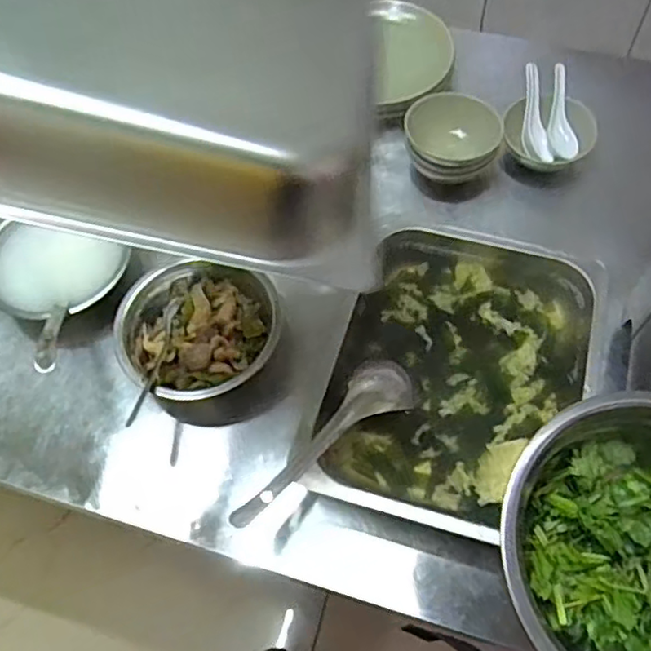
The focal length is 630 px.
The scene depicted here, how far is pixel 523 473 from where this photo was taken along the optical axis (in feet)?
1.09

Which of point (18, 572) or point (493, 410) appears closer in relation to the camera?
point (493, 410)

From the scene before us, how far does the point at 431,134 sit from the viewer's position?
79.2 cm

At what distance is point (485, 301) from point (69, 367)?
47.1cm

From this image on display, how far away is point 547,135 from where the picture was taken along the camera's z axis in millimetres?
780

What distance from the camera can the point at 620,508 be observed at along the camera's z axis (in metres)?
0.36

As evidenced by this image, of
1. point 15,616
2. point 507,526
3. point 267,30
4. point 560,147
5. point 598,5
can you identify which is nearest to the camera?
point 507,526

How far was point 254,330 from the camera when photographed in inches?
27.15

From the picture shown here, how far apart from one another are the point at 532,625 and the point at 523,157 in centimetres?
61.7

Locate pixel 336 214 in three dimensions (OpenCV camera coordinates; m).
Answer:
(0.007, -0.065, 0.368)

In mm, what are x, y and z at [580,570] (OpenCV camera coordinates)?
(145, 140, 352)

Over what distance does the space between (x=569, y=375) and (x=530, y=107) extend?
14.24 inches

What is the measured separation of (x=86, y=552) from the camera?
1.41 meters

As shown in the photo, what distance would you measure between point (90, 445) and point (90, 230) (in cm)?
37.8

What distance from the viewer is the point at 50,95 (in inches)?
12.15

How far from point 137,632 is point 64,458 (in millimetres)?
892

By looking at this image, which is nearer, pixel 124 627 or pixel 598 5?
pixel 124 627

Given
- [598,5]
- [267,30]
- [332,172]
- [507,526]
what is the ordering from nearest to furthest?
1. [507,526]
2. [332,172]
3. [598,5]
4. [267,30]

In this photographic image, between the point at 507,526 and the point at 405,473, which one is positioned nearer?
the point at 507,526

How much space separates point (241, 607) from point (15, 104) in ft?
4.15

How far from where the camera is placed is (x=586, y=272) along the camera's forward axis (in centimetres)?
65.4

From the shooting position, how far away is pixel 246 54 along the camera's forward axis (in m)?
1.97

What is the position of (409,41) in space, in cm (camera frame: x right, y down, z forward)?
(10.8, -36.5, 79.9)
